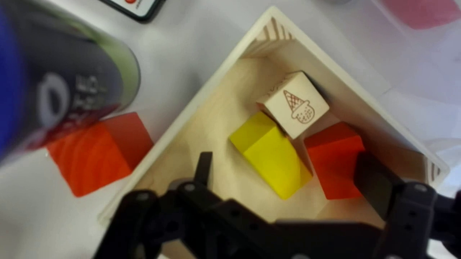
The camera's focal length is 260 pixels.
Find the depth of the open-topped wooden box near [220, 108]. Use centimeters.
17.7

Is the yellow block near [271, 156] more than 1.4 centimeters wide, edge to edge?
Yes.

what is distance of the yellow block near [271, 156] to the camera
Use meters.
0.161

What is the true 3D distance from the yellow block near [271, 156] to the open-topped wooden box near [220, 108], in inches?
1.8

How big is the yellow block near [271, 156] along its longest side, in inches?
2.2

